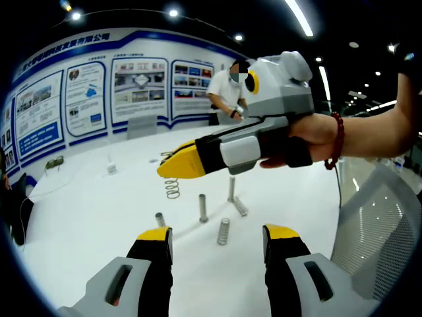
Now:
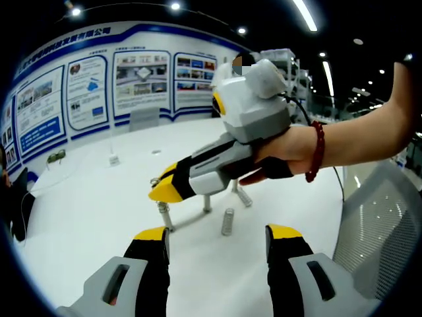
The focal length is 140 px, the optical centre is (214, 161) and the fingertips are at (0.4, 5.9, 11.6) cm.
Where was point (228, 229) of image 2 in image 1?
[224, 238]
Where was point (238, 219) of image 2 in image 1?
[234, 229]
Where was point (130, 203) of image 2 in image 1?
[127, 211]
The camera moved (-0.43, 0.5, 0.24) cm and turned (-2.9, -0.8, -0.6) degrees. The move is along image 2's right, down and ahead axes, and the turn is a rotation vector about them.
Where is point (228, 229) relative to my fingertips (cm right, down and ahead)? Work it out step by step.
Match in image 1: (224, 238)
Lens distortion: too large to triangulate
Depth by eye ≈ 19.8 cm
Right of the camera ≈ 2.2 cm
Down from the camera ≈ 10.4 cm
From the fingertips = (right, down, depth) − fingertips = (2.2, 10.4, 19.8) − (0.4, 5.9, 11.6) = (1.8, 4.5, 8.2) cm
Between the fingers? no
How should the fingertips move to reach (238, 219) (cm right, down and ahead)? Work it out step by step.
Match in image 1: (234, 229)
Lens distortion: small
Corrected for the turn = (234, 229) rotated by (2.9, 0.8, 0.6) degrees = (235, 221)
Parallax in x = 235 − 238 = -3 px, too small to triangulate
Depth by eye ≈ 22.5 cm
Right of the camera ≈ 4.1 cm
Down from the camera ≈ 10.0 cm
From the fingertips = (right, down, depth) − fingertips = (4.1, 10.0, 22.5) − (0.4, 5.9, 11.6) = (3.7, 4.1, 10.9) cm
Between the fingers? no
